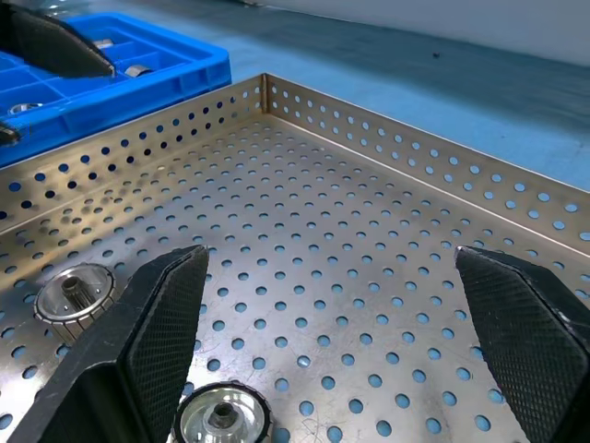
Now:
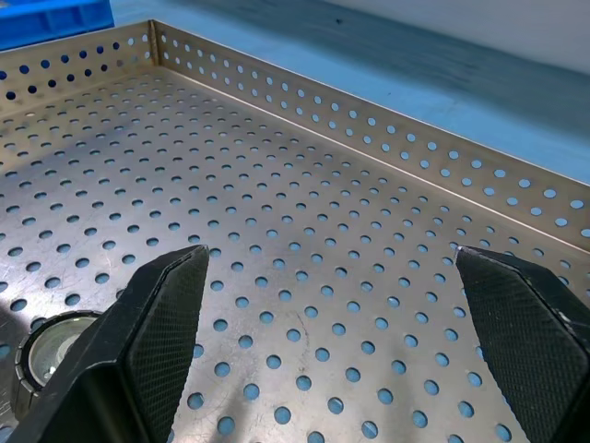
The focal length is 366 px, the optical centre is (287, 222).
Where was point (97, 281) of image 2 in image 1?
[230, 342]
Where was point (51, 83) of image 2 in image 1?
[178, 138]
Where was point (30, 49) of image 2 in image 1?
[166, 111]
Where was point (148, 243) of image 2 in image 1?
[273, 304]
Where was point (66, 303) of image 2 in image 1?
[205, 364]
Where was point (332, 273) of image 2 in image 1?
[461, 351]
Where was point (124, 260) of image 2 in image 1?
[252, 322]
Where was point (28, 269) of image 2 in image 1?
hidden
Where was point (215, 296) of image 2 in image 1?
[342, 369]
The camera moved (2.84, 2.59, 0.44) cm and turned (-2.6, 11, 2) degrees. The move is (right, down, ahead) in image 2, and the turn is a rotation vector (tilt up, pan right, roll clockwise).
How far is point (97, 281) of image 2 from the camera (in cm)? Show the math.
In image 1: (230, 342)
Lens distortion: small
With the camera's turn undone = (230, 342) rotated by (2.6, -11, -2) degrees = (160, 332)
Parallax in x = 160 - 97 = 63 px
Pixels from centre = 160 - 287 = -127 px
Depth = (focal length * move right - pixels from centre * move ahead) / parallax = (366 * 2.84 - (-127) * 0.44) / 63 = (1039.44 - (-55.88)) / 63 = 1095.32 / 63 = 17.4 cm
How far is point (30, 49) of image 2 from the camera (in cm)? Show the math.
In image 1: (166, 111)
Lens distortion: small
With the camera's turn undone = (166, 111) rotated by (2.6, -11, -2) degrees = (74, 88)
Parallax in x = 74 - 30 = 44 px
Pixels from centre = 74 - 287 = -213 px
Depth = (focal length * move right - pixels from centre * move ahead) / parallax = (366 * 2.84 - (-213) * 0.44) / 44 = (1039.44 - (-93.72)) / 44 = 1133.16 / 44 = 25.8 cm
